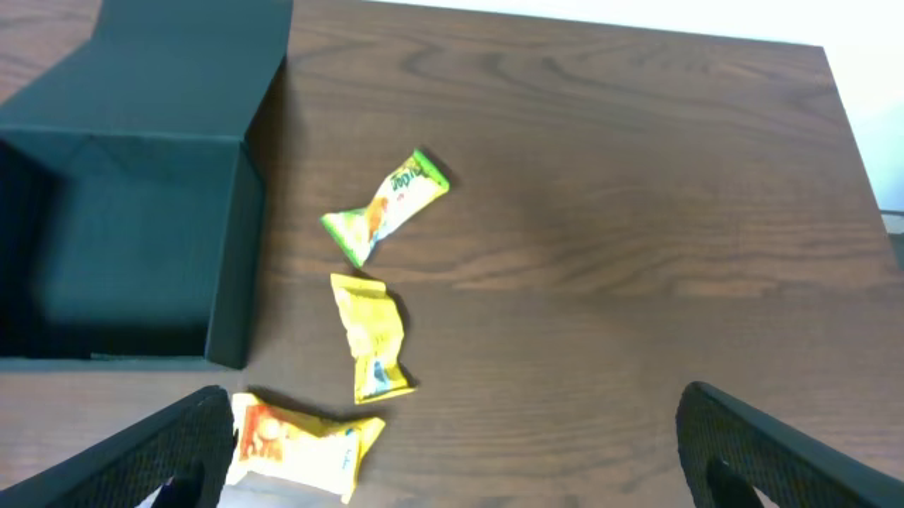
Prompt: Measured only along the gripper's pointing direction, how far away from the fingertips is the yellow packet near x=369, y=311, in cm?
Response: 26.2 cm

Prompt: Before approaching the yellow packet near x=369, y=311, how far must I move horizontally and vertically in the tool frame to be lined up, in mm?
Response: left by 69 mm, then down by 137 mm

